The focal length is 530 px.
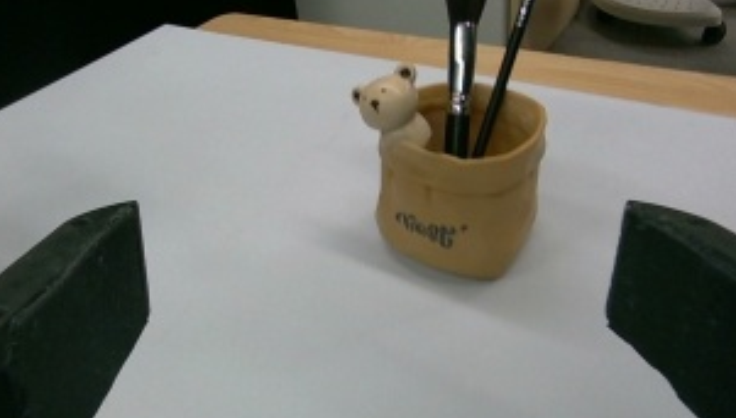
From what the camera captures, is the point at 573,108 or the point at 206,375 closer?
the point at 206,375

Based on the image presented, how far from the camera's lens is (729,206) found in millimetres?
299

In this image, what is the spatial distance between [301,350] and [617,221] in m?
0.184

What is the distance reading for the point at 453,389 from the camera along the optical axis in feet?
0.766

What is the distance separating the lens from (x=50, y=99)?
525 mm

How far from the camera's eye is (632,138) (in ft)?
1.162

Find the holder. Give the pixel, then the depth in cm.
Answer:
(460,194), 24.1 cm

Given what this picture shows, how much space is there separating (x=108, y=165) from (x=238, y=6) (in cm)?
125.5

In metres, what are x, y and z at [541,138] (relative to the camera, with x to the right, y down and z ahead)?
(0.076, -0.031, 0.239)

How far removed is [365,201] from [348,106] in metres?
0.126

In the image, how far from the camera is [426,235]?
0.870 ft

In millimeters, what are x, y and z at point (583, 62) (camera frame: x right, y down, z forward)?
(189, -130, 478)

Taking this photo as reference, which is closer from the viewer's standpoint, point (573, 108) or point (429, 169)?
point (429, 169)

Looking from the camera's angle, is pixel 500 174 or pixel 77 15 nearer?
pixel 500 174

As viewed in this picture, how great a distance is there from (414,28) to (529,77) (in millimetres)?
1223

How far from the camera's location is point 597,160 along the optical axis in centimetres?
34.2

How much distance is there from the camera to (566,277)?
0.896 feet

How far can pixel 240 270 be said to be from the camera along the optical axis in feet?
0.996
